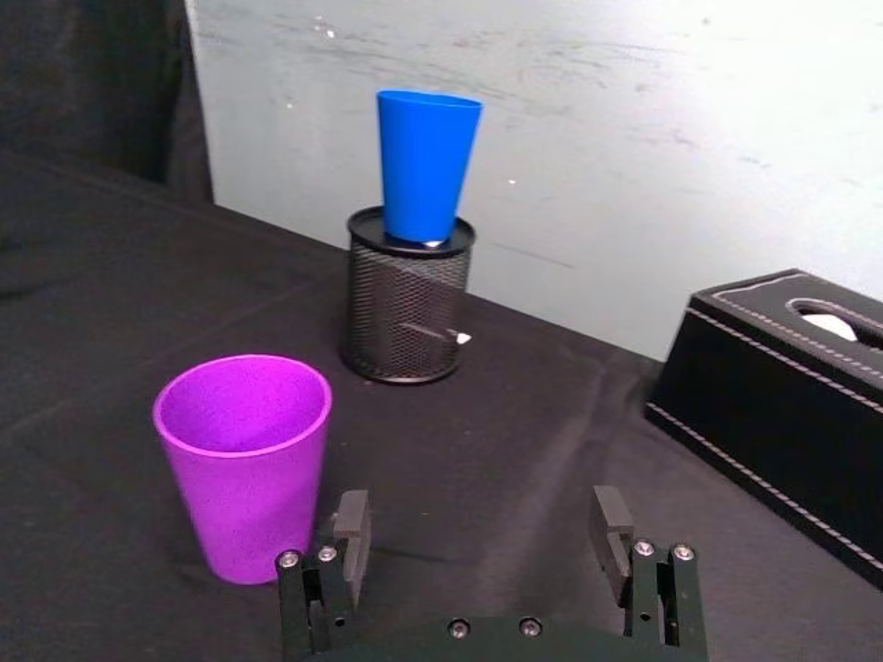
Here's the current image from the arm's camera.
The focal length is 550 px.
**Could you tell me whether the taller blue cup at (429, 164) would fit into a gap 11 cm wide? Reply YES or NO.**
YES

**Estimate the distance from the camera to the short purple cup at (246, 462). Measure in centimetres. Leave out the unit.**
17.9

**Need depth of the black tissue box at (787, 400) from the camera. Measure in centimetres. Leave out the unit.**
29.0

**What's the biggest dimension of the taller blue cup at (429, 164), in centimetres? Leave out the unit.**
9.7

